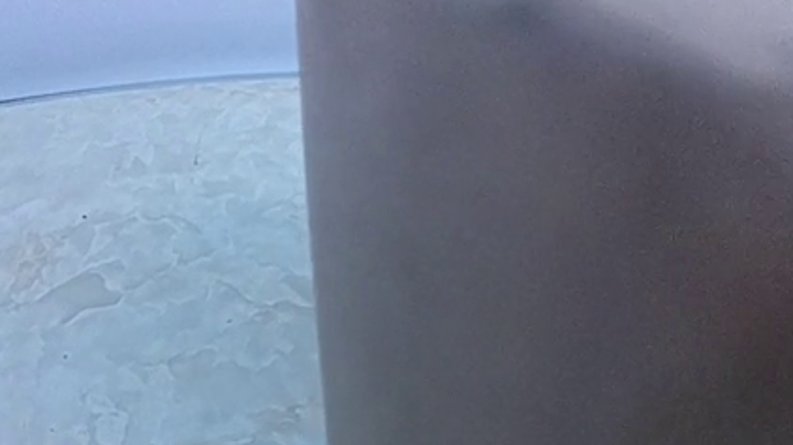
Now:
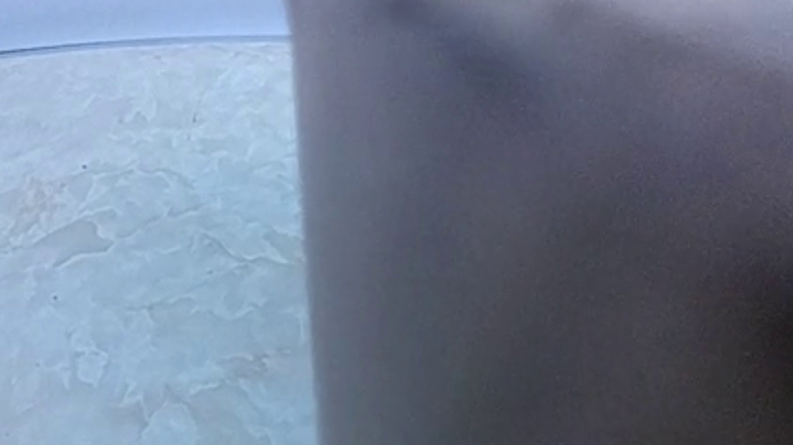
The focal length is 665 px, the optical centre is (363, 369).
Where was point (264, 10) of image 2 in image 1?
[257, 46]
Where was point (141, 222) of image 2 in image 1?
[151, 272]
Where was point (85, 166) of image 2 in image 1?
[85, 216]
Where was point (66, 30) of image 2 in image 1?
[53, 78]
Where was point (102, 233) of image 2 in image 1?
[110, 286]
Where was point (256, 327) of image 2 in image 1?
[285, 376]
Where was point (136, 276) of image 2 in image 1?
[150, 330]
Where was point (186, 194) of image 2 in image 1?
[196, 240]
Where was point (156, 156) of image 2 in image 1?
[160, 202]
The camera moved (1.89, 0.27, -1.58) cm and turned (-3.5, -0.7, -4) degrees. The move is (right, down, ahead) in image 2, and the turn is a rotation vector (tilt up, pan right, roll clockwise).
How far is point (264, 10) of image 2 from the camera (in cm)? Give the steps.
Same point in image 1: (257, 46)
Lens distortion: too large to triangulate
Depth ~ 44.1 cm
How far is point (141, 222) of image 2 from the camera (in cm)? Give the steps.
Same point in image 1: (151, 272)
Lens distortion: too large to triangulate
Depth ~ 32.2 cm
